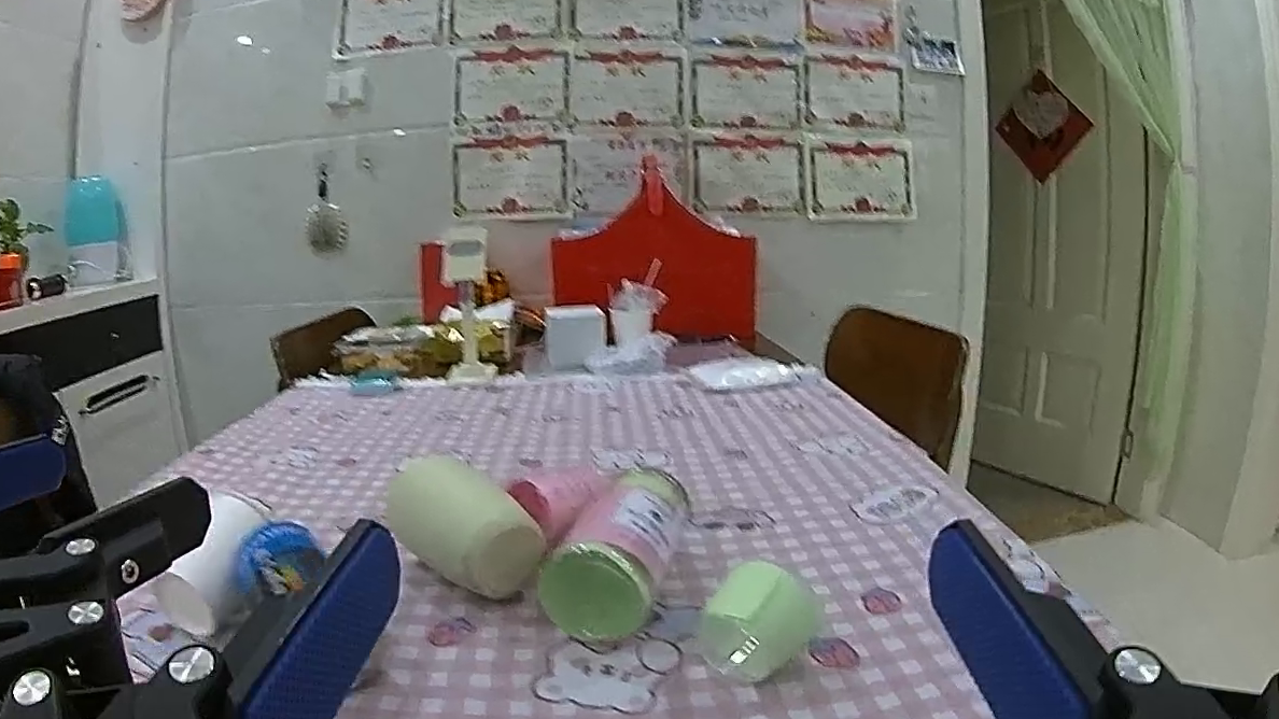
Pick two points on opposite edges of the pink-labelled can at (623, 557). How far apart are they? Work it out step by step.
True span ≈ 6.1 cm
Opposite edges: (568, 534), (665, 574)
Span in pixels = √((665 − 568)² + (574 − 534)²) = 105 px
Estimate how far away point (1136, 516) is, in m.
1.823
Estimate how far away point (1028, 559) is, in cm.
41.9
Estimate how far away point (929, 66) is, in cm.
146.6
